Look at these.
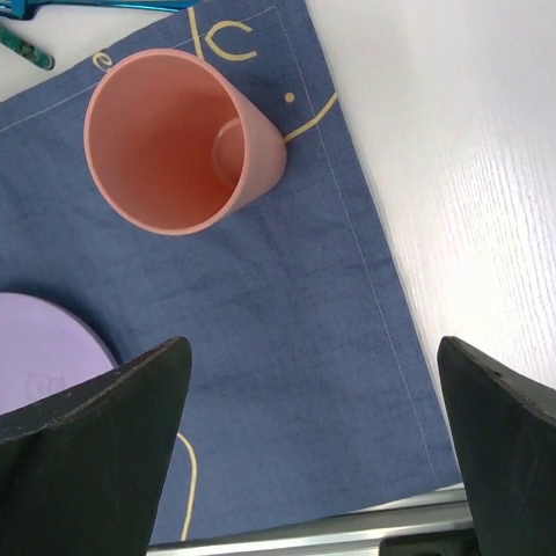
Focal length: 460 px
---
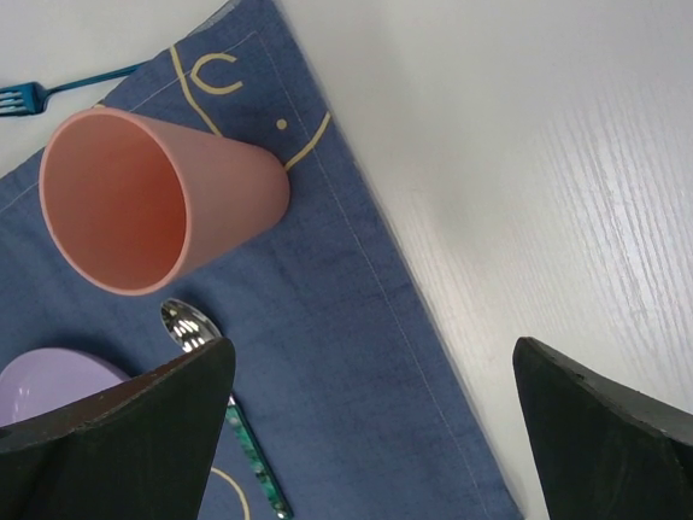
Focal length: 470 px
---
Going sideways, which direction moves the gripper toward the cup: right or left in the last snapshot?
Left

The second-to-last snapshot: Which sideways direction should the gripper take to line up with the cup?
Left

